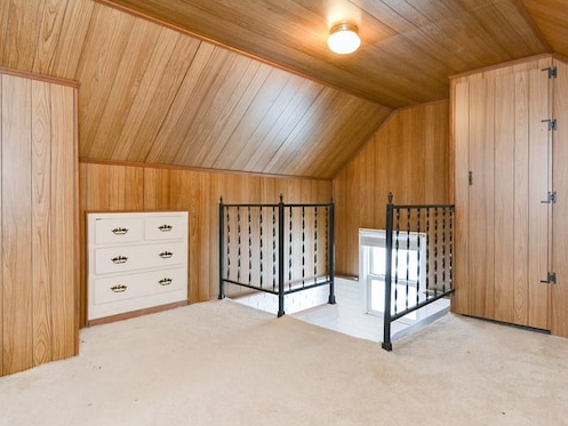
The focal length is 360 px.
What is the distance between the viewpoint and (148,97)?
2.65 meters

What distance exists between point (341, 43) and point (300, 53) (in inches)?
19.0

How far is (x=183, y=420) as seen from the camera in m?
1.63

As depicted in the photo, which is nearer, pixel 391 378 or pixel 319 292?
pixel 391 378

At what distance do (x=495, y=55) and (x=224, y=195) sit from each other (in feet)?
8.54

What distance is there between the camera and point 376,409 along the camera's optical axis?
1664 mm

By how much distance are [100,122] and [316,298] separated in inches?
123

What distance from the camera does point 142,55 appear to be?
2.36m

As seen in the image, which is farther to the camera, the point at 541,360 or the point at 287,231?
the point at 287,231

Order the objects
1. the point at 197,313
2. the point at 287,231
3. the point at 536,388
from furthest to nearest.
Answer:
the point at 287,231 → the point at 197,313 → the point at 536,388

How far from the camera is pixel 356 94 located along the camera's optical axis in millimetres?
3532

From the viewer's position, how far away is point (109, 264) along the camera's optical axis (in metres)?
2.86

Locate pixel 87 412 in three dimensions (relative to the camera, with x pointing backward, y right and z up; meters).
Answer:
(-1.71, -0.88, -0.89)

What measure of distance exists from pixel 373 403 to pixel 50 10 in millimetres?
2566

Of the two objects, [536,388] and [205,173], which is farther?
[205,173]

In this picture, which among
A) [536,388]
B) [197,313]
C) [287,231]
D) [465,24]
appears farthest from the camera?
[287,231]

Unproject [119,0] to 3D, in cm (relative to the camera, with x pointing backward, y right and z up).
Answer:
(-201, -89, 116)

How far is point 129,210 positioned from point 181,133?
76 cm

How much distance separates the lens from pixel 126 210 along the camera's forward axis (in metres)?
3.01

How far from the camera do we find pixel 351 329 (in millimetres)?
4518

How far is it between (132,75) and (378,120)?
8.68 feet

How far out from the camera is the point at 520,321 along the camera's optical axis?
2596 millimetres

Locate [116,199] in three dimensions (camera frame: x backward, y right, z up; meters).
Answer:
(-2.98, -1.33, 0.11)
